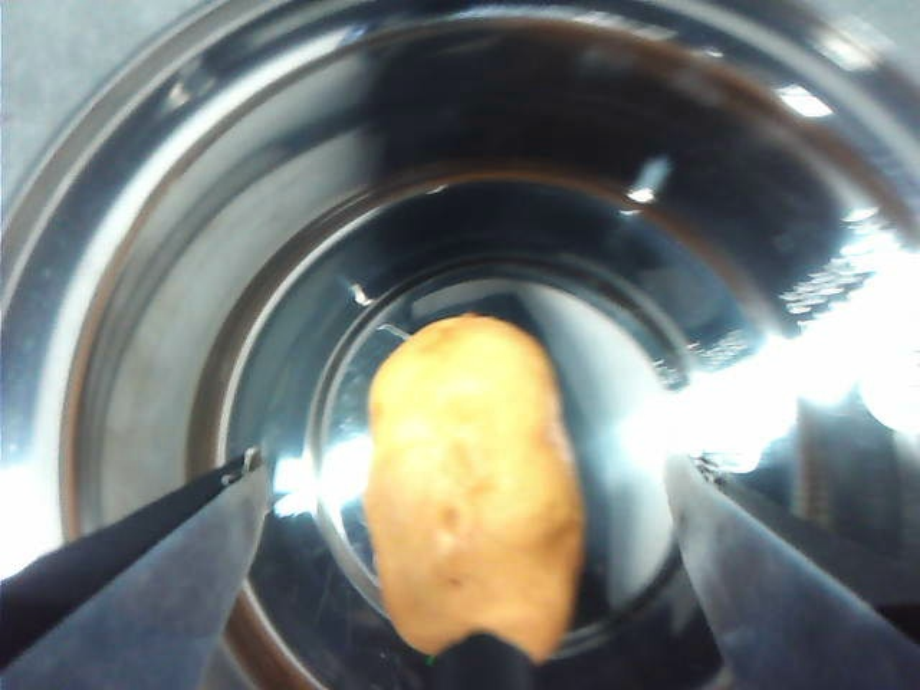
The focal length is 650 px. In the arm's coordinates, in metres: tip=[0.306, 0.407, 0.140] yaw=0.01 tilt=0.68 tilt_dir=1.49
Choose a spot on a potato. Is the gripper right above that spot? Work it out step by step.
Potato: at (473, 552)
Going straight down, the gripper lands at: (470, 468)
Gap right in the picture ≈ -0.001 m
Gap up in the picture ≈ -0.017 m
Picture right, in the arm's axes = (cos(yaw), sin(yaw)) = (cos(0.01), sin(0.01)) = (1.000, 0.010)
Picture up, in the arm's axes = (-sin(yaw), cos(yaw)) = (-0.010, 1.000)
Move = gap right × picture right + gap up × picture up = -0.001 × (1.000, 0.010) + (-0.017) × (-0.010, 1.000) = (-0.001, -0.017) m
Target = tip + move = (0.306, 0.407) + (-0.001, -0.017) = (0.305, 0.390) m
Distance to move = √((-0.001)² + (-0.017)²) = 0.017 m
Lined up (within 0.02 m)? 0.017 < 0.02, so yes
